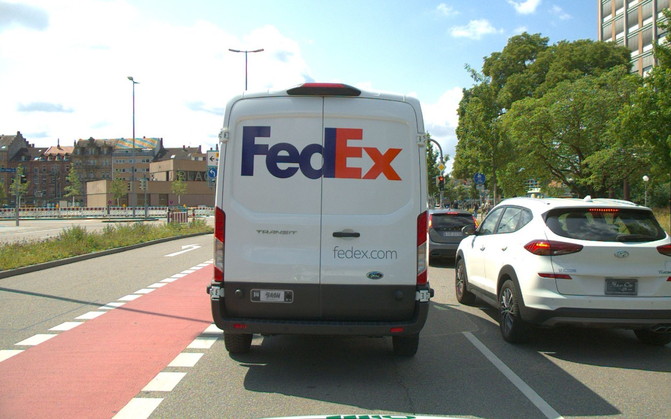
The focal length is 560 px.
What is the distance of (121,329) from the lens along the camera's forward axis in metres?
6.86

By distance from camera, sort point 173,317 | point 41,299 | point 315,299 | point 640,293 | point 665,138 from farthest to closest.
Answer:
point 665,138
point 41,299
point 173,317
point 640,293
point 315,299

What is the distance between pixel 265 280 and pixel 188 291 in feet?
18.1

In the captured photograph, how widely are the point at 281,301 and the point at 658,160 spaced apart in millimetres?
17471

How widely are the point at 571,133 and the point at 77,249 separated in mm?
26008

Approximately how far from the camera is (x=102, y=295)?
9.39 m

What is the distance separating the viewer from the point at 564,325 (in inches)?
253

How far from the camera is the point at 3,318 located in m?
7.39

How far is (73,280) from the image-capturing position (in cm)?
1097

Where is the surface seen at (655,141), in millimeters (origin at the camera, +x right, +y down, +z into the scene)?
(10136, -1995, 18206)

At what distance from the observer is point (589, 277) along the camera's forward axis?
19.2 ft

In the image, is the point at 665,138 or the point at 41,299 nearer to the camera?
the point at 41,299

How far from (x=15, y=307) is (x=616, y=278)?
7998mm

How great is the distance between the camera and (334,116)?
197 inches

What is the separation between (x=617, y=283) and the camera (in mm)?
5815

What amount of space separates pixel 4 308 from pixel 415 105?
672 centimetres

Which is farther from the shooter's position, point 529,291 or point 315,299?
point 529,291

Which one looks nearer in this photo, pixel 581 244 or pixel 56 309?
pixel 581 244

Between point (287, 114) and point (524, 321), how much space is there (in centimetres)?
342

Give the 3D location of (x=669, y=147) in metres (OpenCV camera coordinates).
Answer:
(10.45, -1.79, 17.95)

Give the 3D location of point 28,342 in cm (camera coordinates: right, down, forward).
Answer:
(-341, 141, 616)

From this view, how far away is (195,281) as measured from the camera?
1120 cm

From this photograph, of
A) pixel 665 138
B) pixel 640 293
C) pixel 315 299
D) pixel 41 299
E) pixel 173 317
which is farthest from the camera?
pixel 665 138
